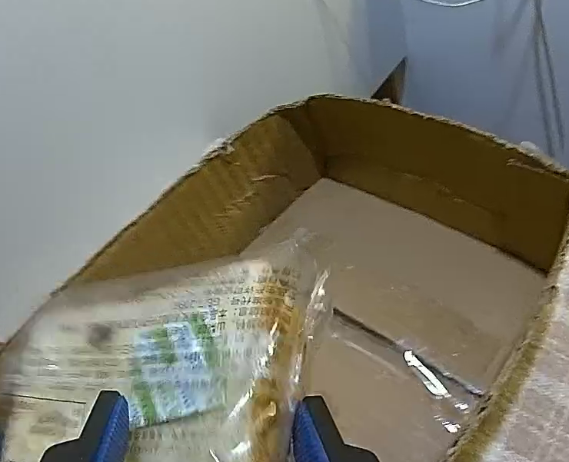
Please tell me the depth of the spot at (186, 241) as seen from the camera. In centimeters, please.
24.3
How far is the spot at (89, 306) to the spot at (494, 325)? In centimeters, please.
17.2
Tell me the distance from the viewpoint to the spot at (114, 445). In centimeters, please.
9.1
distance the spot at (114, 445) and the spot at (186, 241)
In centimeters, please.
15.8
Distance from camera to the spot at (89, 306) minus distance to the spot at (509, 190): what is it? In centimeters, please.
-5.2
